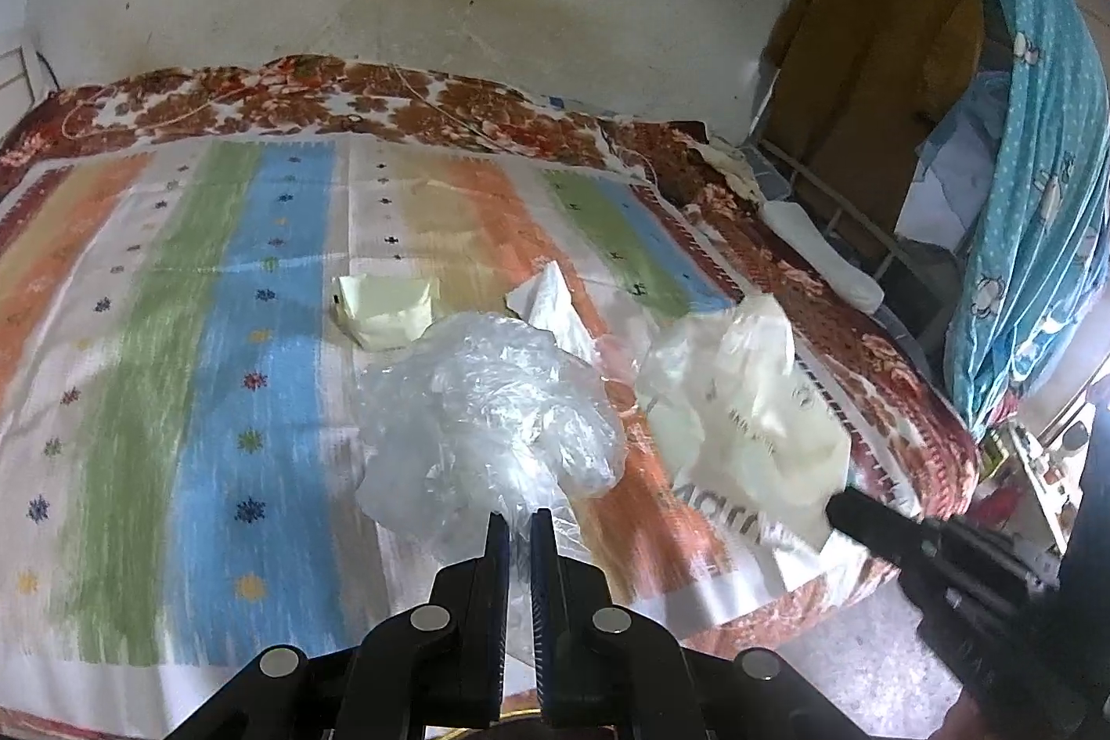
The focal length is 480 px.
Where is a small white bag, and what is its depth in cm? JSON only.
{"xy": [551, 305], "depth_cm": 49.2}
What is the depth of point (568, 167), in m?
0.911
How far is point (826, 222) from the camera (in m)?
1.028
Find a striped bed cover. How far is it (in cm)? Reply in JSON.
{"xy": [143, 395], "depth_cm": 31.1}
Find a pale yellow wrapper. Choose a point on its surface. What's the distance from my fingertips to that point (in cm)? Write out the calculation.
Where the fingertips would meet: pixel (517, 537), depth ≈ 13.1 cm
Pale yellow wrapper: pixel (381, 308), depth ≈ 39.5 cm
Forward = object depth - fingertip depth = 39.5 - 13.1 = 26.4 cm
Right of the fingertips ≈ -11.7 cm
Down from the fingertips ≈ -12.3 cm
Total distance = sqrt(forward^2 + right^2 + down^2) = sqrt(26.4^2 + (-11.7)^2 + (-12.3)^2) = 31.4 cm
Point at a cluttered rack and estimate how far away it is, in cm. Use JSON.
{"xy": [847, 223], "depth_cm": 96.1}
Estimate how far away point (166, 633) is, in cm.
21.2
